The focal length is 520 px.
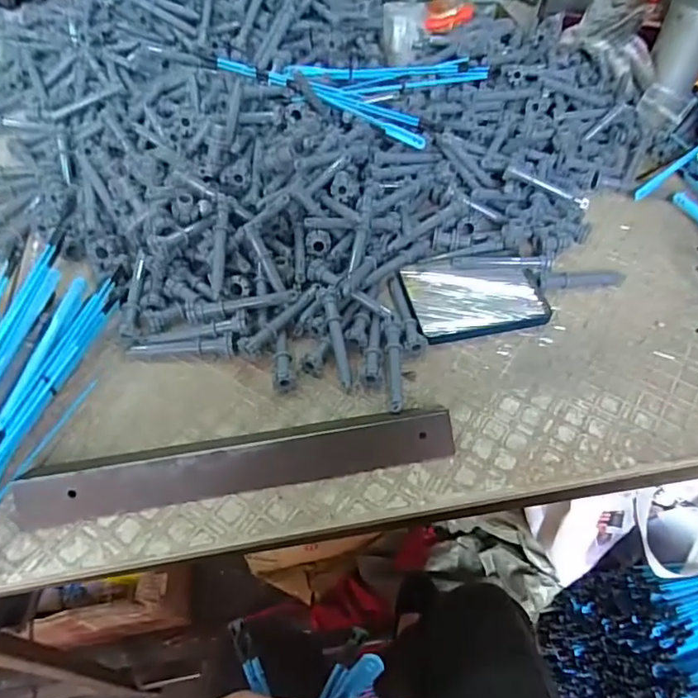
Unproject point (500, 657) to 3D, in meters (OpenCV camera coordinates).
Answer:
(0.158, 0.323, 0.510)

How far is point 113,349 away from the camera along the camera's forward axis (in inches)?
18.54

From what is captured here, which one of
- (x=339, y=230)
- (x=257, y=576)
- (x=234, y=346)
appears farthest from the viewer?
(x=257, y=576)

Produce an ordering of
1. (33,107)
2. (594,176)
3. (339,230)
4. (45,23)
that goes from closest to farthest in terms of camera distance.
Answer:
(339,230) → (594,176) → (33,107) → (45,23)

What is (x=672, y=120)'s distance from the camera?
668 mm

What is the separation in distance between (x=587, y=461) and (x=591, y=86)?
50.2 cm

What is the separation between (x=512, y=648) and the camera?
0.504 metres

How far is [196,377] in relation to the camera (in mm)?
447

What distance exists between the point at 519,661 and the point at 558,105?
0.635 m

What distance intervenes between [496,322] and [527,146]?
9.63 inches

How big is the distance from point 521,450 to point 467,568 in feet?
2.171

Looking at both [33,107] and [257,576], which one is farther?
[257,576]

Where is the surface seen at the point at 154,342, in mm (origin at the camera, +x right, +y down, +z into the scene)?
(-170, -3, 477)

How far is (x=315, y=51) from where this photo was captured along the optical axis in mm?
735

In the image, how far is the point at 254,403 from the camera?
1.435ft

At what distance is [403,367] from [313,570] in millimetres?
725

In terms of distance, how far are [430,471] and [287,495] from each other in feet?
0.363

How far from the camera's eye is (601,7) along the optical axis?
2.342ft

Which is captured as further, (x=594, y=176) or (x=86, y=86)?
(x=86, y=86)

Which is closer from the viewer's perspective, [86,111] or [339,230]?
[339,230]

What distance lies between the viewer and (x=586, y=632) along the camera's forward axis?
2.616 feet

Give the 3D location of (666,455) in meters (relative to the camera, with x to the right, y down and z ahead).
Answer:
(0.253, 0.086, 0.398)

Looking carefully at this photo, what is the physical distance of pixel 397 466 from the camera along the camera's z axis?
0.401 meters
